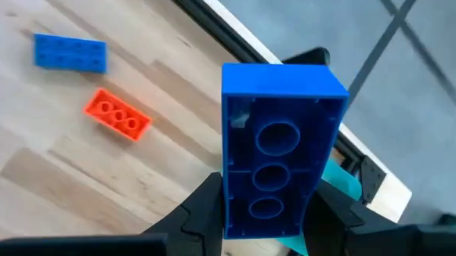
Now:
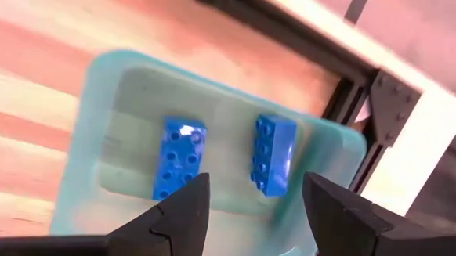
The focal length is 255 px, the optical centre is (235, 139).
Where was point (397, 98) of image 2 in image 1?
[373, 173]
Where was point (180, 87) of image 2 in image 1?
hidden
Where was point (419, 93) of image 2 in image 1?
[385, 173]
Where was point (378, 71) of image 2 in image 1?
[364, 157]
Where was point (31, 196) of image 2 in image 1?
[177, 186]
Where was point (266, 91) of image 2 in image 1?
hidden
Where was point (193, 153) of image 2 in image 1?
hidden
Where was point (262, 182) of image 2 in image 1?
hidden
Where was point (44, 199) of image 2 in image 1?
[182, 189]
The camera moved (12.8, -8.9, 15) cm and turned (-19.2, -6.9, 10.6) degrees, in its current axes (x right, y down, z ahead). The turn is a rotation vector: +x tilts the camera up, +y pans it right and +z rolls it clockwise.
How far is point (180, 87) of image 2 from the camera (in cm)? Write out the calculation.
Same point in image 1: hidden, so can't triangulate
Depth ≈ 20.3 cm
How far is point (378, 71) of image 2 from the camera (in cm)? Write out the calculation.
Same point in image 1: (364, 157)
Lens distortion: small
With the camera's turn undone = (364, 157) rotated by (19.2, 6.9, -10.6) degrees = (406, 37)
Disparity in y = 37 - 71 = -34 px
Pixels from centre = 37 - 139 = -102 px
Depth = (focal length × move down - pixels from centre × move ahead) / disparity = (255 × (-8.9) - (-102) × 15) / (-34) = (-2269.5 - (-1530)) / (-34) = -739.5 / (-34) = 21.8 cm
